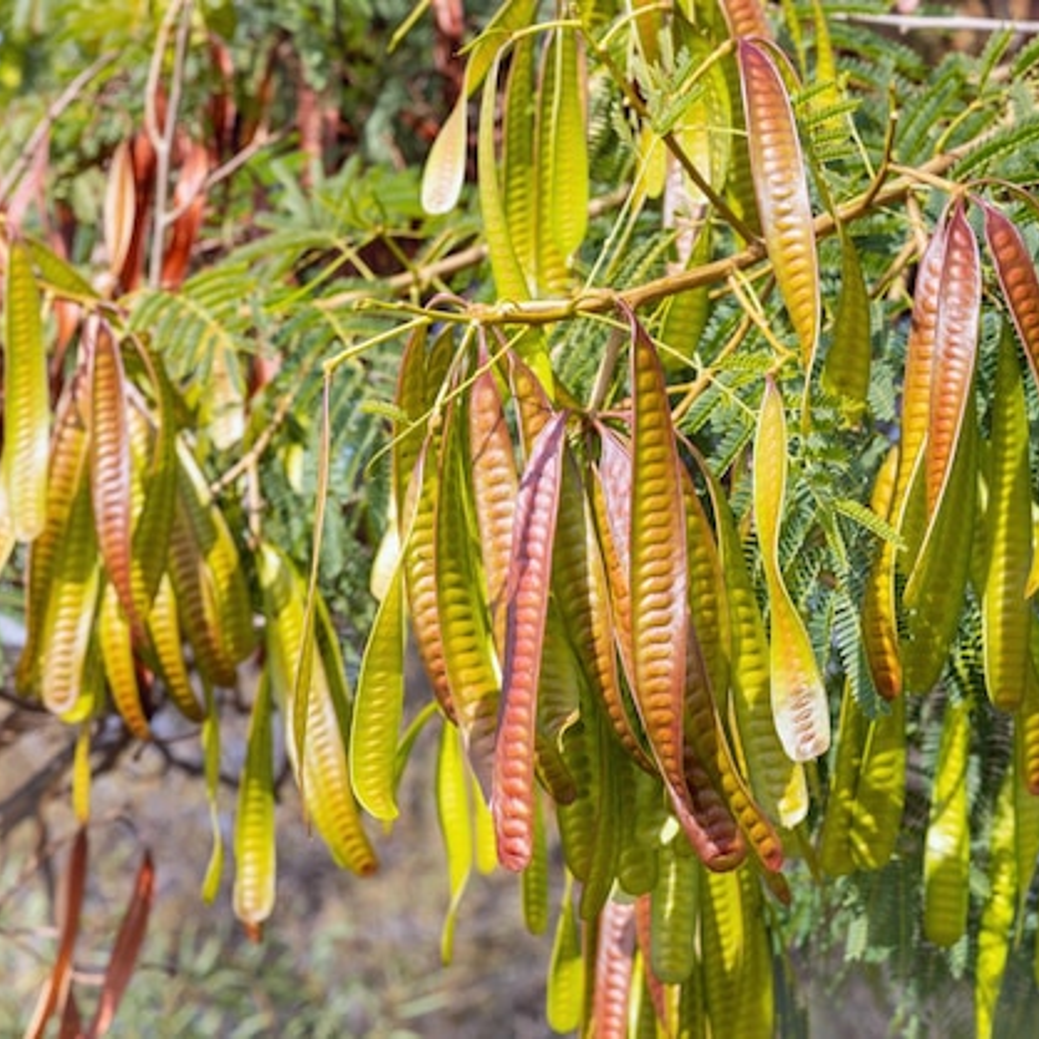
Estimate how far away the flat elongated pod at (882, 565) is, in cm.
62.1
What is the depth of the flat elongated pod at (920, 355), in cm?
59.6
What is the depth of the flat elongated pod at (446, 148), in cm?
75.3
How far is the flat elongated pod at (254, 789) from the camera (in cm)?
93.8
